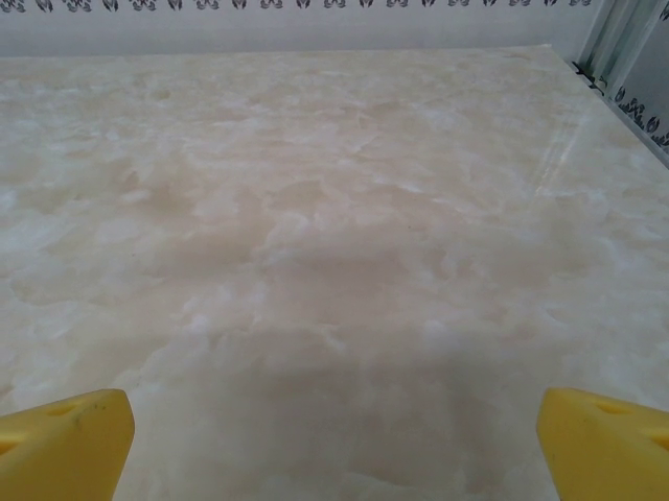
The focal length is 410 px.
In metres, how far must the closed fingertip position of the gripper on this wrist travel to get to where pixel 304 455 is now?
0.08

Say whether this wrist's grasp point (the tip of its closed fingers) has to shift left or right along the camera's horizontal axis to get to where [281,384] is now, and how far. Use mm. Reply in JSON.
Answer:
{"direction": "left", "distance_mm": 24}

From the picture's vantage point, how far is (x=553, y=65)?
15.37 inches

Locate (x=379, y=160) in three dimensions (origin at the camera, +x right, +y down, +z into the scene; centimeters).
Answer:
(3.1, -6.6, 28.6)

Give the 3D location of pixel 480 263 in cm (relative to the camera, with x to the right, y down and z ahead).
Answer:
(7.9, 0.5, 22.4)

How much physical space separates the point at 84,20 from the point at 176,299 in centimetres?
34.5

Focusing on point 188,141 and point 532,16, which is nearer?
point 188,141

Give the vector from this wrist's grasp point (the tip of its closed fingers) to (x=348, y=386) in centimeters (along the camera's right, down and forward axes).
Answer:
(0.5, 2.2, 8.4)

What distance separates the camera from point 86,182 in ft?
0.88

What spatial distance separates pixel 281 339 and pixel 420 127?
0.20m

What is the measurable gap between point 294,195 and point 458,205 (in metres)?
0.10

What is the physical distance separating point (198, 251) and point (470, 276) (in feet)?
0.49

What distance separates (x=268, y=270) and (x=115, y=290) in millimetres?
79

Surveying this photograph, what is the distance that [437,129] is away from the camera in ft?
1.02

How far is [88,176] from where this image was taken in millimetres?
273

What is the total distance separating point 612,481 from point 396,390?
109mm

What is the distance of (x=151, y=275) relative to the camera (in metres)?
0.22

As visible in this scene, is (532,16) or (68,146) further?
(532,16)

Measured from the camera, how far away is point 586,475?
78 mm

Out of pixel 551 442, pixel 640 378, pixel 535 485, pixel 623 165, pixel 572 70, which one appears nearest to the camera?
pixel 551 442

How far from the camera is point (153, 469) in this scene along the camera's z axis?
0.15 meters

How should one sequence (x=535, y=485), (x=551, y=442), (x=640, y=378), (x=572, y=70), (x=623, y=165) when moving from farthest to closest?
(x=572, y=70), (x=623, y=165), (x=640, y=378), (x=535, y=485), (x=551, y=442)

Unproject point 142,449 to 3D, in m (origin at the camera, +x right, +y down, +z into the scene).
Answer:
(-0.075, 0.076, 0.160)

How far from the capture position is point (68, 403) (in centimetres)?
8.3

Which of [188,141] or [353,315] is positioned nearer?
[353,315]

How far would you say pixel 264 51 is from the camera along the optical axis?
419 millimetres

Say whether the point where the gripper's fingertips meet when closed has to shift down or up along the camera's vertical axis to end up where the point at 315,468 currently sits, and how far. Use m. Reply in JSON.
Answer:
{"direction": "down", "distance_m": 0.046}
